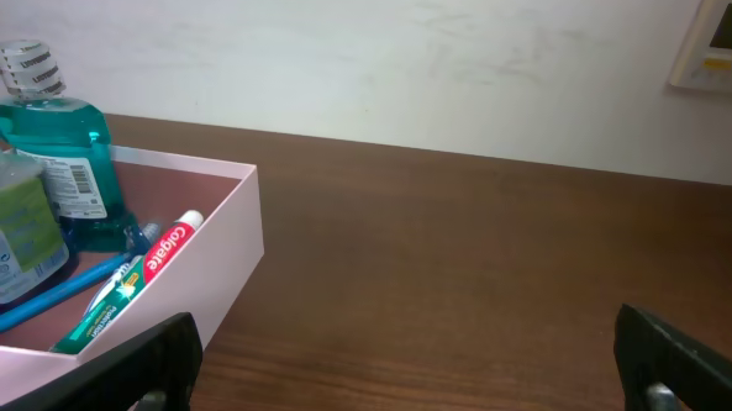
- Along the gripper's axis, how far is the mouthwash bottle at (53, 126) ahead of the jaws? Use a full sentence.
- Measured along the approach axis, the fingertips are short of the mouthwash bottle at (53, 126) by 8.2 inches.
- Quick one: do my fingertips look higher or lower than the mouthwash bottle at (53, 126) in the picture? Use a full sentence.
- In the picture, the fingertips appear lower than the mouthwash bottle at (53, 126).
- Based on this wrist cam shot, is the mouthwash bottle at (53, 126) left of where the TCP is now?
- yep
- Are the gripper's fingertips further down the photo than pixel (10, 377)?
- Nope.
